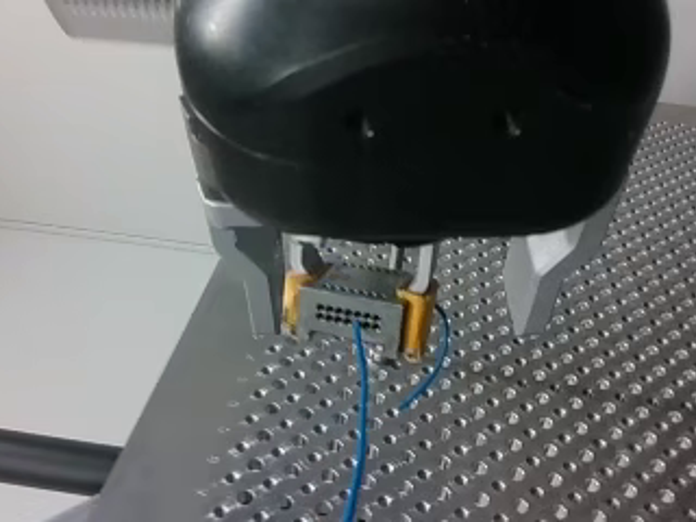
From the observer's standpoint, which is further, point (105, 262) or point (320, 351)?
point (105, 262)

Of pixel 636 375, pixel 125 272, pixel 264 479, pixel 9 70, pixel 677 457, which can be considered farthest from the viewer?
pixel 125 272

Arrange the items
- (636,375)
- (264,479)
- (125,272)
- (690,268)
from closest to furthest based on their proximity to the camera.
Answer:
1. (264,479)
2. (636,375)
3. (690,268)
4. (125,272)

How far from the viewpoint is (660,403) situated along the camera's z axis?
1.352ft

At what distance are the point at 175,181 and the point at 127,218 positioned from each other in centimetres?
18.0

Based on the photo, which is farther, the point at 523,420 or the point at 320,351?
the point at 320,351

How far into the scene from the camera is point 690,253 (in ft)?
1.820

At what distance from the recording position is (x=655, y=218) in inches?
23.55

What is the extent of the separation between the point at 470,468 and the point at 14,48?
1.384 meters

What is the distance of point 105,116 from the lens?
144.4 centimetres

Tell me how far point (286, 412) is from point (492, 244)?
24.7 cm

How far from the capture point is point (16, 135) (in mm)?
1507

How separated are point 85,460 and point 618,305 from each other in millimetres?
378

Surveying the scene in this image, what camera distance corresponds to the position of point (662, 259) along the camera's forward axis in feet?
1.784

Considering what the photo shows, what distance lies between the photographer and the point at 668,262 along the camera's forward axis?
0.542 m

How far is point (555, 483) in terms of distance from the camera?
1.184 ft

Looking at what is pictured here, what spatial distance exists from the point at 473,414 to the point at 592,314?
143 millimetres

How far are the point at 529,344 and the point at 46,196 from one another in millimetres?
1444

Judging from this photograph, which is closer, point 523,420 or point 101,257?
point 523,420

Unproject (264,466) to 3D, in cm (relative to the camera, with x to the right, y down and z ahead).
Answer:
(-4.5, 11.0, 35.2)

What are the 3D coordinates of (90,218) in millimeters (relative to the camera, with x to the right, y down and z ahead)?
(-629, -103, 1621)

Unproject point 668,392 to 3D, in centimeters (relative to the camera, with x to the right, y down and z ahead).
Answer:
(20.6, 8.5, 42.4)

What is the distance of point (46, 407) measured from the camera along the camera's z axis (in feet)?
4.083
